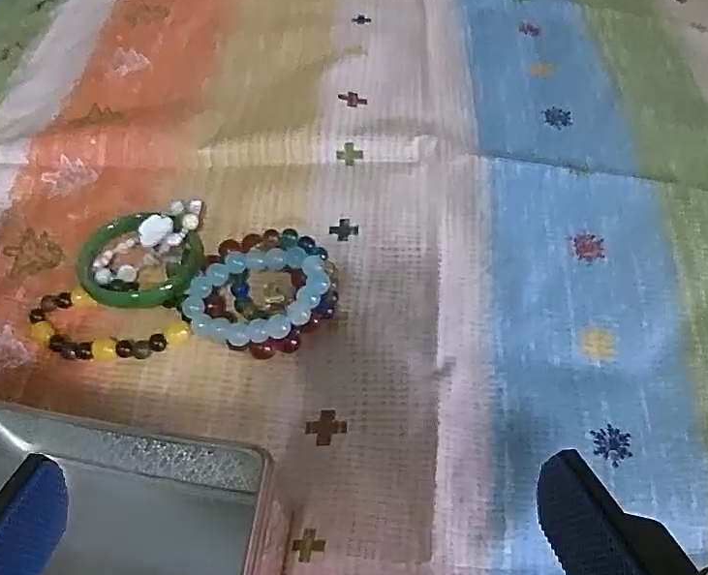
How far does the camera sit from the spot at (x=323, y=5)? 47.3 centimetres
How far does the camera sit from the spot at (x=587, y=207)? 34.1 centimetres
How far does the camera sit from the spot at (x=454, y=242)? 32.9 centimetres
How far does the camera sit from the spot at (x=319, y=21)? 45.9 centimetres
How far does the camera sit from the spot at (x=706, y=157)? 37.3 centimetres
